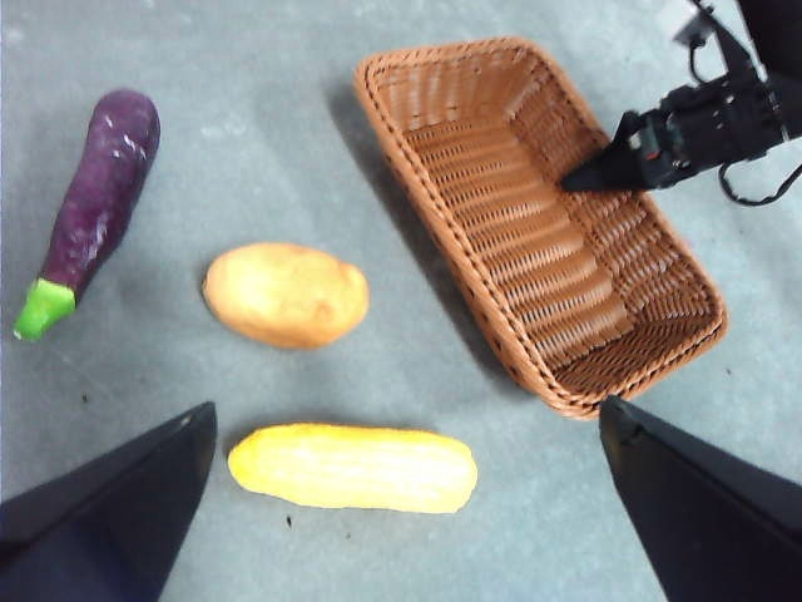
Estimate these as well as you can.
Suppose the image is mirrored so that its left and right trade places. Is the eggplant then on the left or right side?
[a] right
[b] left
Answer:
a
After the eggplant and the corn trade places, the corn ends up on which side of where it started in the image, left or right?
[a] right
[b] left
Answer:
b
Gripper shoves the potato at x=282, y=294 sideways, camera view: which way does it go, right or left?
[a] left
[b] right
Answer:
a
Seen from the wrist camera, if the arm fetches the potato and brings it back to the gripper's starting point, is the trip out a move to the left?
[a] yes
[b] no
Answer:
a
